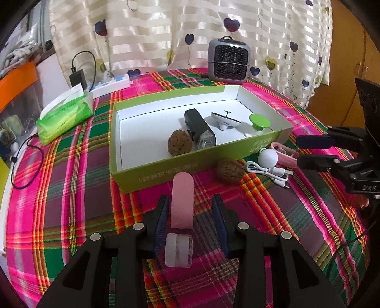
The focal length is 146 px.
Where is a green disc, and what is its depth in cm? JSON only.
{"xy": [259, 120], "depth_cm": 18.1}
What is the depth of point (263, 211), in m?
0.130
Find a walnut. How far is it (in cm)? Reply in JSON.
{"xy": [180, 145], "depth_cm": 15.4}
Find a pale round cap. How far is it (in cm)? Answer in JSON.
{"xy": [177, 249], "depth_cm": 8.5}
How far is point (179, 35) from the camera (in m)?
0.343
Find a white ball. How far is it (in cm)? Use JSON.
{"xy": [267, 158], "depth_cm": 15.4}
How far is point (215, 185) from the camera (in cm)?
14.9
